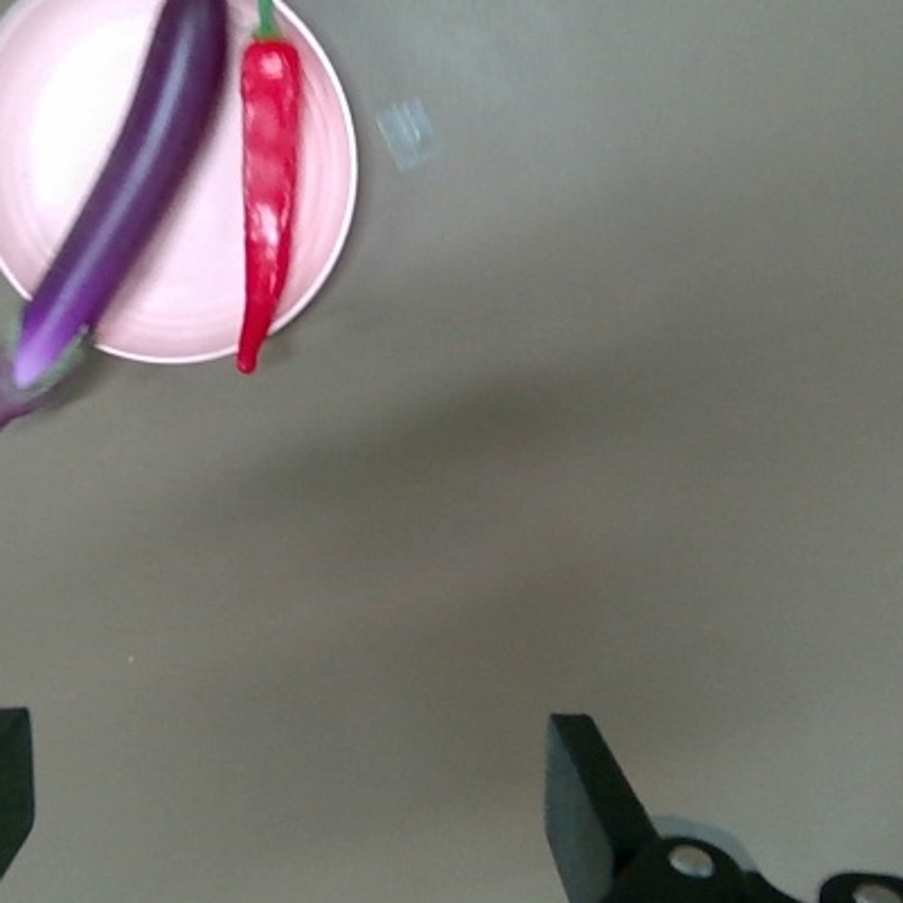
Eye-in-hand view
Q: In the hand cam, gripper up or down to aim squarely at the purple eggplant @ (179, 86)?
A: up
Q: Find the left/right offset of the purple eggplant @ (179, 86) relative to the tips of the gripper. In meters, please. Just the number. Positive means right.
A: -0.069
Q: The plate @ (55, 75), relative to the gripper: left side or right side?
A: left
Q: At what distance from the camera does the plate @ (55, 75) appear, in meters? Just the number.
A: 0.441
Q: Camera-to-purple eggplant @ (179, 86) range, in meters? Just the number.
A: 0.403
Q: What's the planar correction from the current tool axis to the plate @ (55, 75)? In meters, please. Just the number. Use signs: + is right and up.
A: (-0.140, 0.202)
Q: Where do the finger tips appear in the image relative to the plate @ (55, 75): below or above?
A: below
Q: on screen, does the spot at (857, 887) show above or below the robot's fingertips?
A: below
